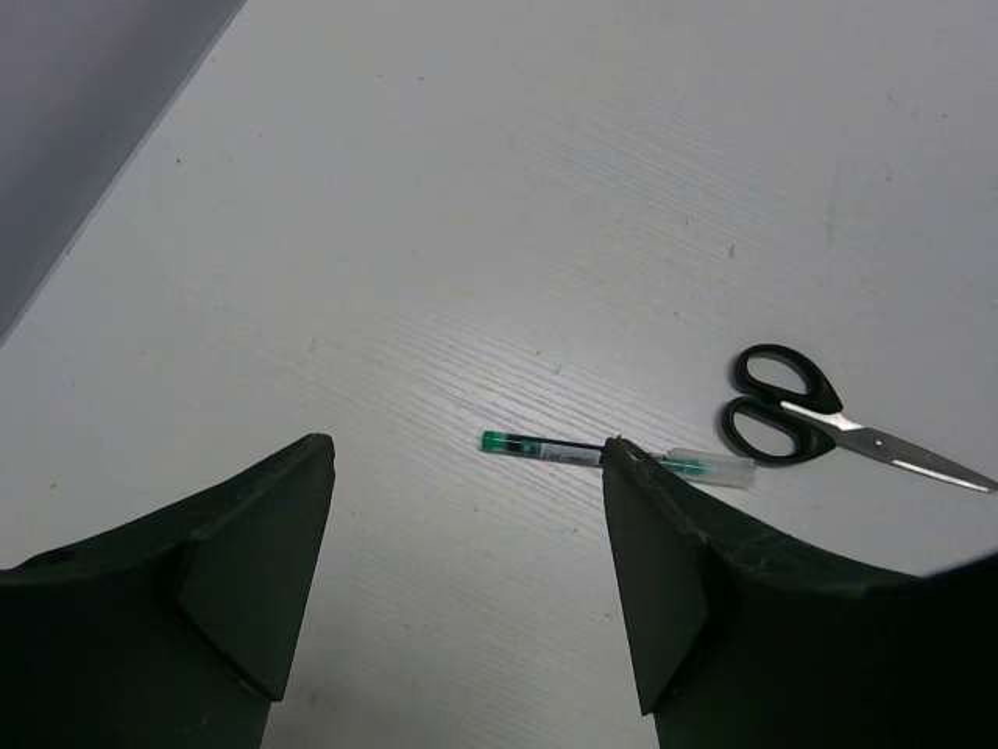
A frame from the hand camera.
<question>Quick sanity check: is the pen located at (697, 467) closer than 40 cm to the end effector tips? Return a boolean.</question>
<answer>True</answer>
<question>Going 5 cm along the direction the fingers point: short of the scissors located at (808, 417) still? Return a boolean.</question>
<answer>True</answer>
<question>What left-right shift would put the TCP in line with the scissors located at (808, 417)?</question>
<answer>Right 18 cm</answer>
